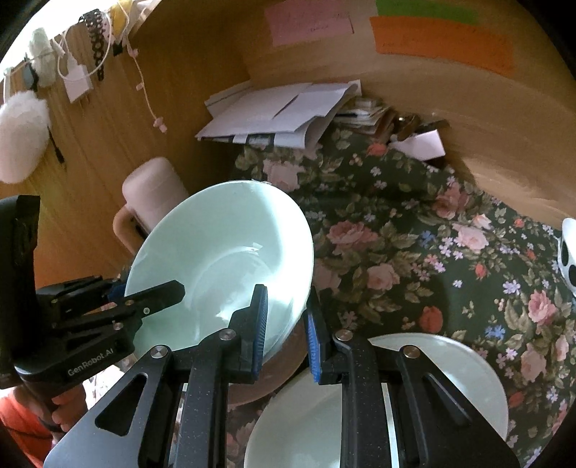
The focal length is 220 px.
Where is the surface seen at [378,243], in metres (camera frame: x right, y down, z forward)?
(0.104, 0.006, 0.229)

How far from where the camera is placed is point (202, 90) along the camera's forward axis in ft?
0.960

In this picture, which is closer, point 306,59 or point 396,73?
point 396,73

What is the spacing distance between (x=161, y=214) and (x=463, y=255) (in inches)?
14.12

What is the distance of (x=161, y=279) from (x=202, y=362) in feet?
0.392

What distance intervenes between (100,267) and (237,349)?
1.082 feet

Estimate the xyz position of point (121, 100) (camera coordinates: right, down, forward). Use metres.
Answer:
(-0.221, -0.188, 0.197)

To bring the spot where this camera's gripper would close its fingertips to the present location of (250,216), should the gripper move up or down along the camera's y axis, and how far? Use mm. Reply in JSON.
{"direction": "up", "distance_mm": 53}

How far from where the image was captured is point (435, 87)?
0.191 m

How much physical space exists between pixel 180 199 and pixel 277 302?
0.206m

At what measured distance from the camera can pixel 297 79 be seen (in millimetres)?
307

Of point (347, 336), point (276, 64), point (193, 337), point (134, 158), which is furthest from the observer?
point (276, 64)

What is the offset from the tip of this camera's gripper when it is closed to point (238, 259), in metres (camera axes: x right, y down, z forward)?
(-0.036, -0.020, 0.041)

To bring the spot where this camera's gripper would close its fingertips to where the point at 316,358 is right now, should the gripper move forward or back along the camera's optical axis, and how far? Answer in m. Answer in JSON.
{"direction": "back", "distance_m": 0.058}

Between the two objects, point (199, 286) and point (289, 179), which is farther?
point (289, 179)

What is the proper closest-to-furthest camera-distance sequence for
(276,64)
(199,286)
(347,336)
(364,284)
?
(347,336) → (199,286) → (364,284) → (276,64)

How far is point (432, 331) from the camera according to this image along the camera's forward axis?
14.6 cm

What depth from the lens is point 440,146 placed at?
0.650ft

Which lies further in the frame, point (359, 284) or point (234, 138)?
point (234, 138)

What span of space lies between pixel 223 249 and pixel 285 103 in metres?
0.195

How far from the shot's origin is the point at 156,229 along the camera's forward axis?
0.162 m

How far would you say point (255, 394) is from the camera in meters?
0.116

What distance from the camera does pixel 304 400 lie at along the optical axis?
12.1 cm

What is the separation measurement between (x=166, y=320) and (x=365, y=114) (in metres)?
0.283

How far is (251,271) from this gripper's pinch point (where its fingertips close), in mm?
41

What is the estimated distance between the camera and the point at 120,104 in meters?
0.199

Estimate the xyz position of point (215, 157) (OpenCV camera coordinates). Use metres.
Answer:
(-0.117, -0.139, 0.350)
